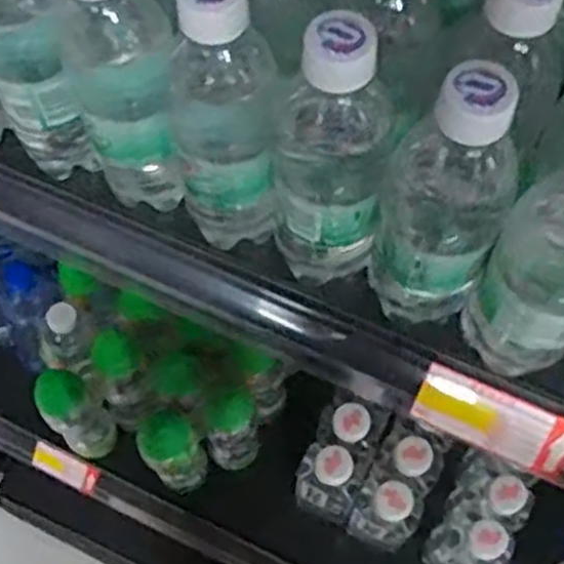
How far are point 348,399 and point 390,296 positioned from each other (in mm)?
435

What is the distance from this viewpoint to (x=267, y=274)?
1.692 ft

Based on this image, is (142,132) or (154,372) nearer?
(142,132)

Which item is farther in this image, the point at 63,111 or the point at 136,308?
the point at 136,308

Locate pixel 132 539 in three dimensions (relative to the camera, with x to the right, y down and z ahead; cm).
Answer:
(-25.8, 44.6, 137.6)

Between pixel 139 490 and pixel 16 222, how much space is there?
59.7 cm

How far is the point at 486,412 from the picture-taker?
482 millimetres

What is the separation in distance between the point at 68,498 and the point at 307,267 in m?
1.054

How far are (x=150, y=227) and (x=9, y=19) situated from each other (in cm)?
14.9

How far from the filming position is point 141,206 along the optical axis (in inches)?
21.07

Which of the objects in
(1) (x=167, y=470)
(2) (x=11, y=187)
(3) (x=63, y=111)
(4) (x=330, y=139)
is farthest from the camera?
(1) (x=167, y=470)

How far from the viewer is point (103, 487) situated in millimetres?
1053

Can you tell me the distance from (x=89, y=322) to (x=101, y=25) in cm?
52.6

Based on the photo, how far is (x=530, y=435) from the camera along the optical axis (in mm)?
475

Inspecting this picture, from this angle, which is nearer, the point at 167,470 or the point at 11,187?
the point at 11,187

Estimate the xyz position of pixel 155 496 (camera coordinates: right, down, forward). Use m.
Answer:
(-0.169, 0.287, 1.066)

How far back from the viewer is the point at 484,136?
339 mm

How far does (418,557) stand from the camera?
3.190 ft

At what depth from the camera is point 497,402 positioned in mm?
480

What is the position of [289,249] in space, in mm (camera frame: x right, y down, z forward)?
(4, -19, 501)

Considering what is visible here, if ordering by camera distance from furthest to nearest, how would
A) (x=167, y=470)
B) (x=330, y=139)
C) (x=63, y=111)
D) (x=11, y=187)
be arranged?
(x=167, y=470), (x=11, y=187), (x=63, y=111), (x=330, y=139)

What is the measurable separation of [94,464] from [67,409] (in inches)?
6.34

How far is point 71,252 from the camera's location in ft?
1.853
